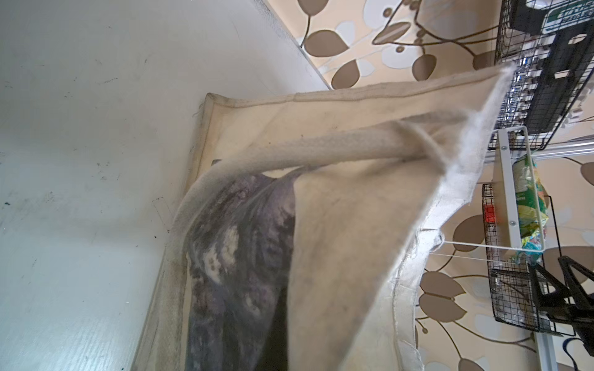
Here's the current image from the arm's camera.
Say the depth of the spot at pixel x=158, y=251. 239 millimetres.
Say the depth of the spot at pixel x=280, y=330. 77 millimetres.
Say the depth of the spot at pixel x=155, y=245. 237 millimetres.
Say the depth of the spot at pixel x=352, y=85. 582 millimetres.
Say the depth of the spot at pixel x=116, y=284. 209 millimetres.
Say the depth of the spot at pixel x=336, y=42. 477 millimetres.
